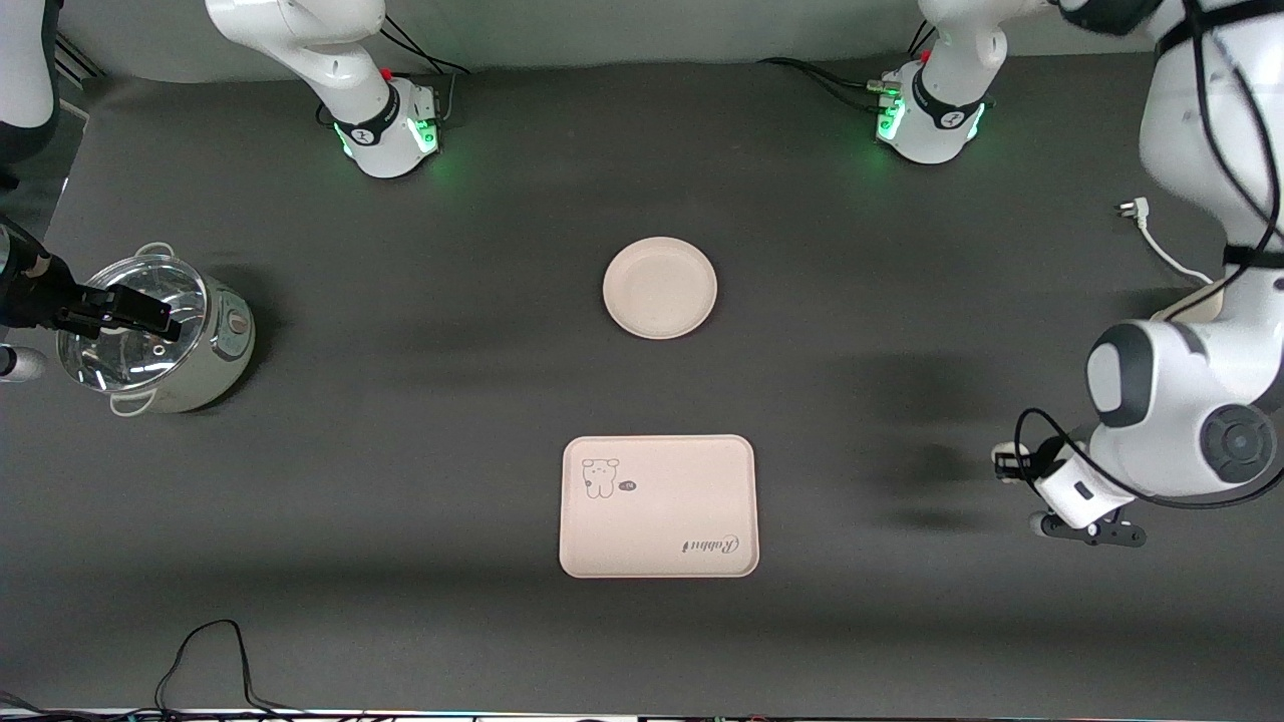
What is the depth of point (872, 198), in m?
1.203
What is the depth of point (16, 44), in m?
0.454
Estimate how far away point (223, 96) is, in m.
1.361
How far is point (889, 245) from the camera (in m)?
1.169
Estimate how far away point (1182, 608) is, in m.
0.939
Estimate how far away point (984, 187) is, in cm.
120.0
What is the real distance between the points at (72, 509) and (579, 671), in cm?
87.3
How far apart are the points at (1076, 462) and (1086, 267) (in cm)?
61.0
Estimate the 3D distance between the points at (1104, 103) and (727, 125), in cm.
72.6
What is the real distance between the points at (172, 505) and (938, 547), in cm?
121.3
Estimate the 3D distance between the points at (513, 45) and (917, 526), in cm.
116.3
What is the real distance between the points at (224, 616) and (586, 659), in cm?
56.0
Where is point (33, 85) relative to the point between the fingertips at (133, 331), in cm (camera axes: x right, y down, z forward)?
11.7, -16.2, -24.2
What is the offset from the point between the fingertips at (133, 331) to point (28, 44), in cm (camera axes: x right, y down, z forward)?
11.0, -19.3, -23.7
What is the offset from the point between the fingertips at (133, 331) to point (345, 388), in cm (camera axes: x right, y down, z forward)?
3.6, 7.9, 42.1
